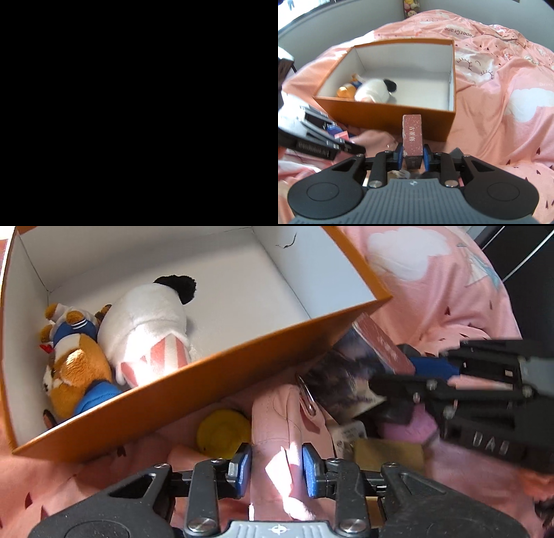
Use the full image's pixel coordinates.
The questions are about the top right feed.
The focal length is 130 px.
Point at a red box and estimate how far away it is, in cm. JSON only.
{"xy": [412, 136], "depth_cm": 14.1}
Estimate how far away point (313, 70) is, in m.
0.286
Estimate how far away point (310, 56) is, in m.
0.944
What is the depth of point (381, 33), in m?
0.644
